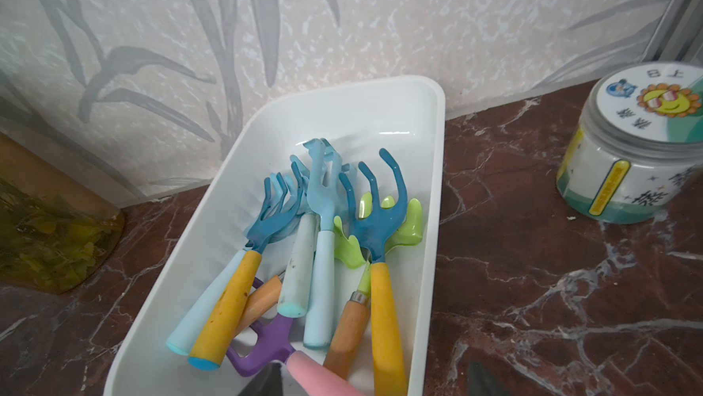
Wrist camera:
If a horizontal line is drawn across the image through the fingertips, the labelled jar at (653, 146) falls above it.
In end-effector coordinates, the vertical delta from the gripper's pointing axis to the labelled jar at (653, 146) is 5.1 cm up.
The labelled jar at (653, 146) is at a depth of 17.2 cm.
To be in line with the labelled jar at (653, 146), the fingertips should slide 18.1 cm to the right.
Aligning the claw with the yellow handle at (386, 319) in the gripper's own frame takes 1.1 cm to the right and 7.5 cm down.
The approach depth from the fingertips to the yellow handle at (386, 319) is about 9.8 cm.
